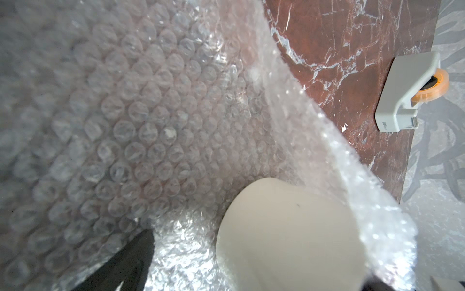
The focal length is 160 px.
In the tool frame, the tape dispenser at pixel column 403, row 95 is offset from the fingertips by two hundred sixty-one millimetres right, thirty-nine millimetres up and one hundred eighty-seven millimetres forward.
